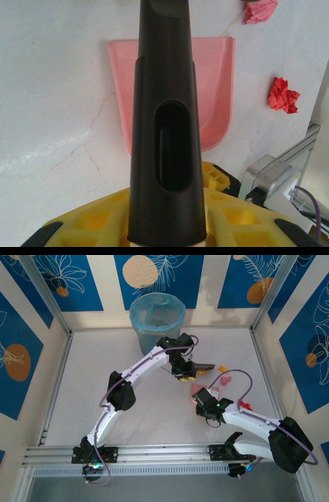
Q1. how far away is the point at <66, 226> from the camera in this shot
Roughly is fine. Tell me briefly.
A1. Roughly 0.06 m from the viewpoint.

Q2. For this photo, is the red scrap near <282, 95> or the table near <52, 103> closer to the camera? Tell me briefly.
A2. the table

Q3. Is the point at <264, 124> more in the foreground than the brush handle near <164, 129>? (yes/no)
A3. No

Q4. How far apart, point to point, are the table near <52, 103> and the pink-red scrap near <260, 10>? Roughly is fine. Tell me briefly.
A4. I get 0.23 m.

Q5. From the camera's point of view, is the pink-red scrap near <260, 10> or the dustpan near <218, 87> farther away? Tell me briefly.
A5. That's the dustpan.

